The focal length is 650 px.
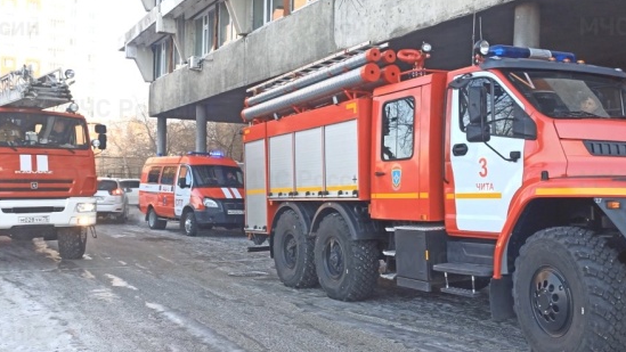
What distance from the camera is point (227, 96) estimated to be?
23.7 m

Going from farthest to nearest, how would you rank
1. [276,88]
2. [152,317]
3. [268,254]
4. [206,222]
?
[206,222], [268,254], [276,88], [152,317]

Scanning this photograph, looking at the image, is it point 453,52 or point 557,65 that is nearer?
point 557,65

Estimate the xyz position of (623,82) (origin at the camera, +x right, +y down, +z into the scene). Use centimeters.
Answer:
(297, -90, 614)

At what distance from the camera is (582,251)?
186 inches

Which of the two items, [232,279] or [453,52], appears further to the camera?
[453,52]

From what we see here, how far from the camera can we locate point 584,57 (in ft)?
52.0

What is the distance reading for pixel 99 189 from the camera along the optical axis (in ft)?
71.5

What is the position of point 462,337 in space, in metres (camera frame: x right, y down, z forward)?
(1.43, 1.55, 6.13)

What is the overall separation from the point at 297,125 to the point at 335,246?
1914mm

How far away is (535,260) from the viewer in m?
5.10

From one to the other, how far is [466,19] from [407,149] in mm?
5927

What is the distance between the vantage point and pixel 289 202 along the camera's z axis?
31.2 ft

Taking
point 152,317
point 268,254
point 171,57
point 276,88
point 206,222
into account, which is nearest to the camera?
point 152,317

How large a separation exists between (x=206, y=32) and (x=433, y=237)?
71.2 feet

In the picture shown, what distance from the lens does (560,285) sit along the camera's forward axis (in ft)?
16.2

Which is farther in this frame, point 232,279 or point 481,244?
point 232,279

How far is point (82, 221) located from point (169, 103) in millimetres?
17809

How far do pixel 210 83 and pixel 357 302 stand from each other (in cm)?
1732

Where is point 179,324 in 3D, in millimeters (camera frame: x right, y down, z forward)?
(-1379, 1536, 6769)

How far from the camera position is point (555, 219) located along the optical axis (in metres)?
5.42

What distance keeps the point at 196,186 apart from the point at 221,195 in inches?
29.9

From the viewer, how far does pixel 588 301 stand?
459cm
